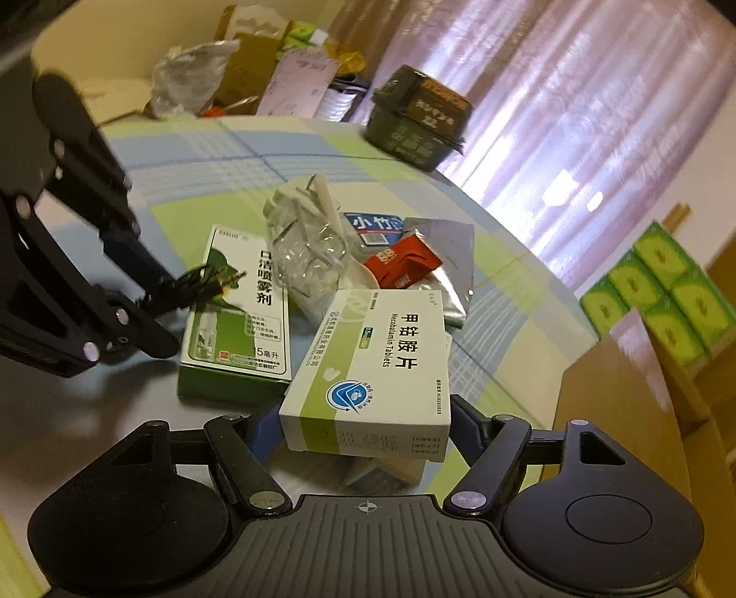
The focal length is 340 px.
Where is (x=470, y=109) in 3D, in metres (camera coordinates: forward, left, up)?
(0.540, -0.196, 0.392)

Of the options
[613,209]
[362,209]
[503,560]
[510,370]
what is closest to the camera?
[503,560]

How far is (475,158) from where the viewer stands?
54.19 inches

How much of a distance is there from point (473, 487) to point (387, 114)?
0.627 m

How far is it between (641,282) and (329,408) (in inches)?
25.32

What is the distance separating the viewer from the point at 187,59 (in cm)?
74.1

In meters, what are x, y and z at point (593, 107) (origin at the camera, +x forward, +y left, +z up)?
(1.003, -0.948, 0.878)

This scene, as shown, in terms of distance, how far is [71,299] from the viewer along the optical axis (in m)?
0.082

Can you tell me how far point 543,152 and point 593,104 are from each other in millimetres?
341

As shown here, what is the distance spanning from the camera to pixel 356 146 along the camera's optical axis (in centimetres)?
52.6

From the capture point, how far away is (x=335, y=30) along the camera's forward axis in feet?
4.609

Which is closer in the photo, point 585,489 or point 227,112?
point 585,489

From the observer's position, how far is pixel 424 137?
0.570m

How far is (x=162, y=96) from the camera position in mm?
777

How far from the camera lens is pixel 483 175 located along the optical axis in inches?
55.19

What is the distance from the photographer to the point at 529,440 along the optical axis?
8.2 centimetres

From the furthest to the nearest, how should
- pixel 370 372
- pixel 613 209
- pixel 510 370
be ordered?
1. pixel 613 209
2. pixel 510 370
3. pixel 370 372

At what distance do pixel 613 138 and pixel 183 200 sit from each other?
1.542 m

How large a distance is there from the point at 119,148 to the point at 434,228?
31.6cm

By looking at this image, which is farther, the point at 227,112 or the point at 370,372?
the point at 227,112

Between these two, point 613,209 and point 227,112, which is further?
point 613,209

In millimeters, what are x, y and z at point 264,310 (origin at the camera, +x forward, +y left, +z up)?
(162, 49, 4)

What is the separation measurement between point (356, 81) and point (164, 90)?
851 mm
